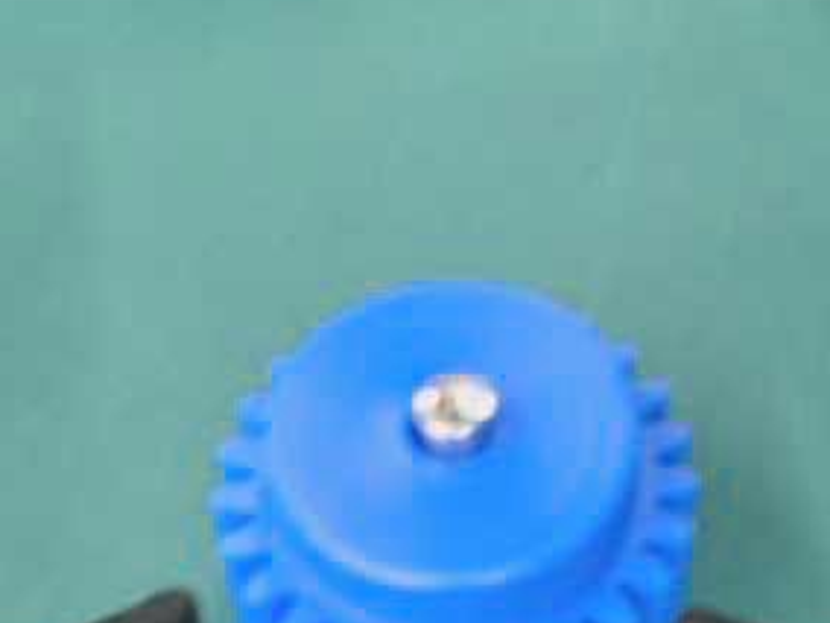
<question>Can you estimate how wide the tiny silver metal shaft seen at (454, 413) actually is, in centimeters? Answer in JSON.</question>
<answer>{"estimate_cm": 1.3}</answer>
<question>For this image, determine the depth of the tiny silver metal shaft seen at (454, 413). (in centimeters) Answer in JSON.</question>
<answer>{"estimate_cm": 29.4}</answer>
